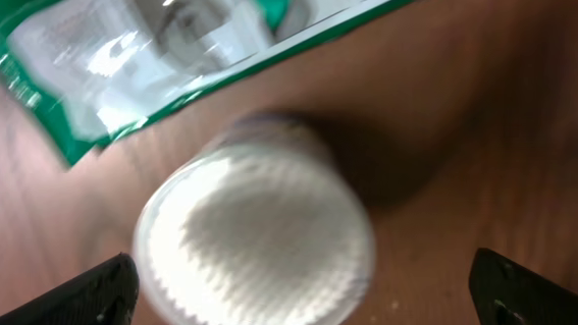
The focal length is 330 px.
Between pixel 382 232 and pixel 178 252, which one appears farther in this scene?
pixel 382 232

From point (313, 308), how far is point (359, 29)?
0.130 metres

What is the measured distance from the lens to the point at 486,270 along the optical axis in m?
0.086

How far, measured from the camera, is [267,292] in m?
0.112

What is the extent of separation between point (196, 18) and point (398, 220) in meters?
0.155

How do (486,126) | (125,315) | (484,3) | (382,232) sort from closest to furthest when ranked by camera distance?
(125,315) < (484,3) < (486,126) < (382,232)

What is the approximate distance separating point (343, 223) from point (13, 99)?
185mm

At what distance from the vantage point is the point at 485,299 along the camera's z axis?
86 millimetres

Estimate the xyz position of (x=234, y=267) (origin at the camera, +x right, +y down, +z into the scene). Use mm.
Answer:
(-18, 35, 110)

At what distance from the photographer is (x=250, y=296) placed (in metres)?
0.112

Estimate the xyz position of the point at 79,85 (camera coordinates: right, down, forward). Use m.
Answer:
(-0.100, -0.037, 0.158)

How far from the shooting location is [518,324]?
7.7 centimetres

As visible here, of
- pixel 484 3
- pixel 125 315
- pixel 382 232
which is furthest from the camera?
pixel 382 232

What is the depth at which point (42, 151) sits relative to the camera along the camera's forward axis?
0.185 m

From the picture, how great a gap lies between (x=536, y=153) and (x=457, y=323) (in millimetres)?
126

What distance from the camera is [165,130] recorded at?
181mm

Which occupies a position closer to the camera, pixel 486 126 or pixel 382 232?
pixel 486 126

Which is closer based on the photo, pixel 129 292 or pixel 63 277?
pixel 129 292

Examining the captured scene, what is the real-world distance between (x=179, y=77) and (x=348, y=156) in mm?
96

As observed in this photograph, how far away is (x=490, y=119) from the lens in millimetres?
178

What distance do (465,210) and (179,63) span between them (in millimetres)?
179

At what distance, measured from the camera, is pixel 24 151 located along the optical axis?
0.185 m

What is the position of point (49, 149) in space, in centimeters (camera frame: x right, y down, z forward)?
(-13.3, -0.7, 18.5)
